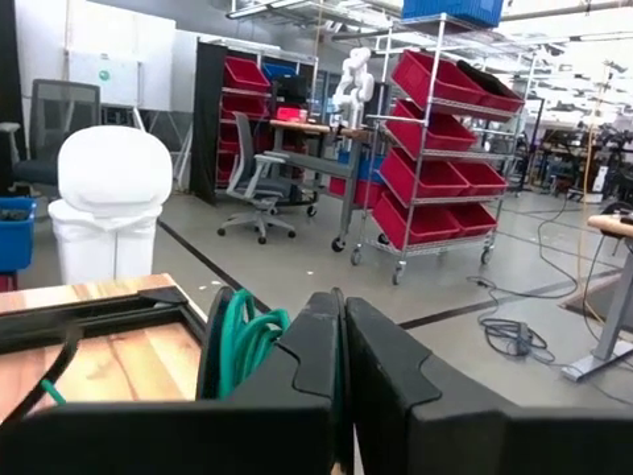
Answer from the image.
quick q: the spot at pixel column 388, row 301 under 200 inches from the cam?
Yes.
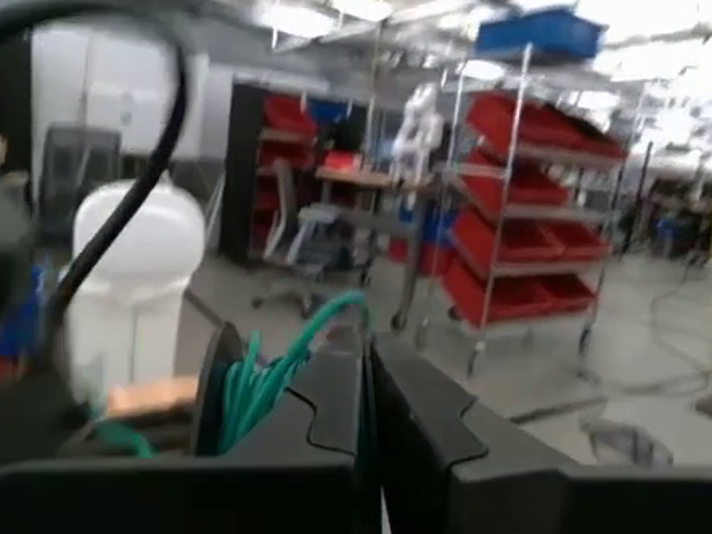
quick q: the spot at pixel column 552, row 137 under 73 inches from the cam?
No.
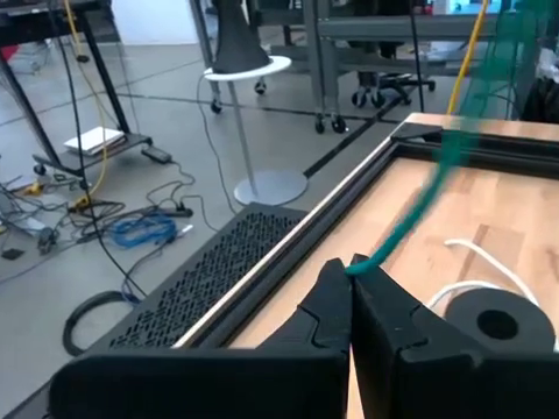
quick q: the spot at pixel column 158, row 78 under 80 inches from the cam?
No.
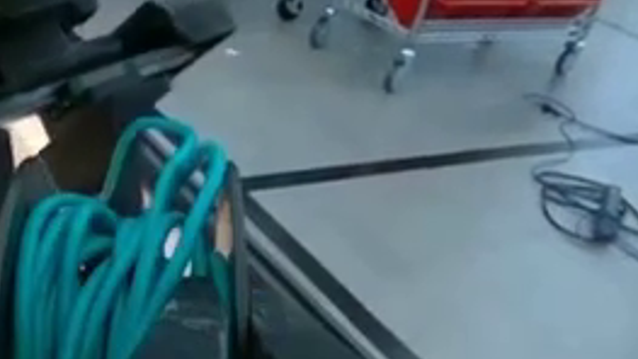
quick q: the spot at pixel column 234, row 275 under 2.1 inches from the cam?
No.
